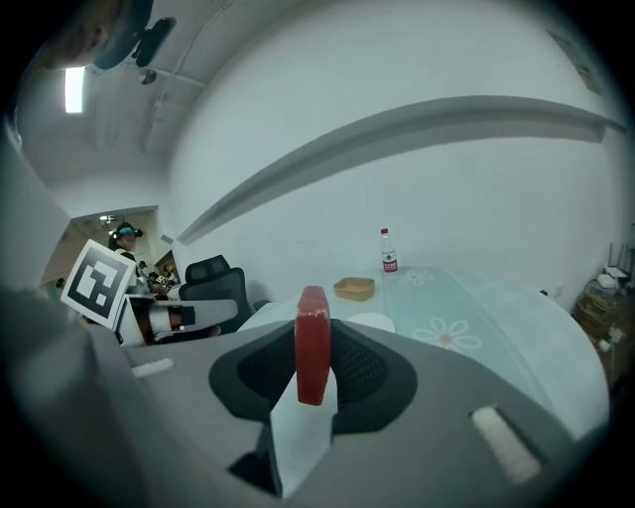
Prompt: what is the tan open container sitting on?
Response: it's sitting on the table.

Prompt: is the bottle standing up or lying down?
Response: it's standing upright.

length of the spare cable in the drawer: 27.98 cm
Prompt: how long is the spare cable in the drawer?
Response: 27.98 cm

Prompt: I need the actual distance from point (384,307) to the point at (312,343), not the on-screen one. Tell me briefly.
Response: That's roughly 45.0 cm.

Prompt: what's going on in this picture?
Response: a fisheye view from a gripper with a red tip looks over a table with a flowery cover against a white wall, with an office chair and a person off to the left.

